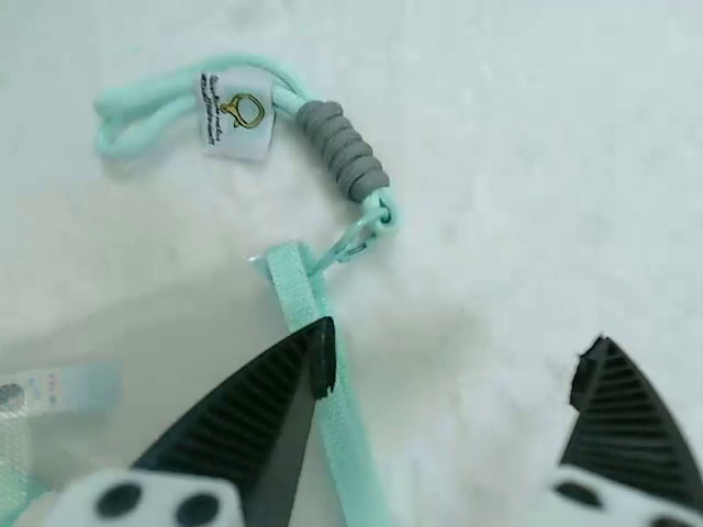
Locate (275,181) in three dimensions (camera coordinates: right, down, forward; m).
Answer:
(-0.033, -0.031, 0.186)

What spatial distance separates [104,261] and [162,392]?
5.6 cm

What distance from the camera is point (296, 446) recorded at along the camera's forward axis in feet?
0.356

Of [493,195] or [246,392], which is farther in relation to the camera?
[493,195]

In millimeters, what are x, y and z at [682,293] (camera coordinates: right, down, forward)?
(103, 10, 159)

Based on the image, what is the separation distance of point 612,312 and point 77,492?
153 mm

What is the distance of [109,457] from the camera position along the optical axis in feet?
0.596

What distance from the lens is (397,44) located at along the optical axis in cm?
18.4

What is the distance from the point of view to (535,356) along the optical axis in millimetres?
163

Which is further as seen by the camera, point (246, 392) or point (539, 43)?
point (539, 43)

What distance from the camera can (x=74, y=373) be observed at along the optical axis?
0.188 metres

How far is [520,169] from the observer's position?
17.2 centimetres

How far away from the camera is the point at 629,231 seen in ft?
0.537

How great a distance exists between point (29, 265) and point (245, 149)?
0.099 meters

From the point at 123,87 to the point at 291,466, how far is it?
0.166 meters

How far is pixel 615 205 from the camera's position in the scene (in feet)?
0.542
